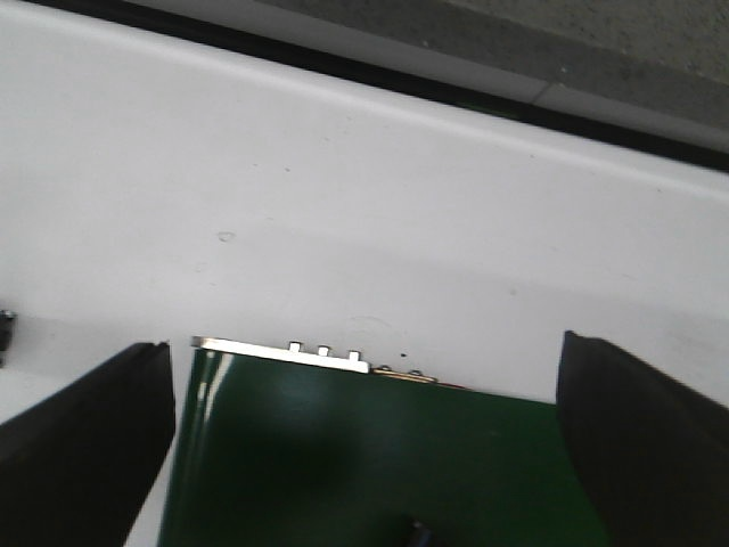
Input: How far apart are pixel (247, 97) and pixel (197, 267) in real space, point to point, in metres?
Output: Around 0.111 metres.
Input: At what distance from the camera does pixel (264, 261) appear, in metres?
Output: I'd estimate 0.326 metres.
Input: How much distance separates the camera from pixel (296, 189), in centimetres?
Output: That's 34.1 centimetres.
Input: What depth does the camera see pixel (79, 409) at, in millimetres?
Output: Depth: 73 millimetres.
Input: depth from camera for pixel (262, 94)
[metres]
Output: The camera is 0.351 metres from pixel (262, 94).
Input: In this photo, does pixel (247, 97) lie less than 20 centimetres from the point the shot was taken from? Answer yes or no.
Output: No.
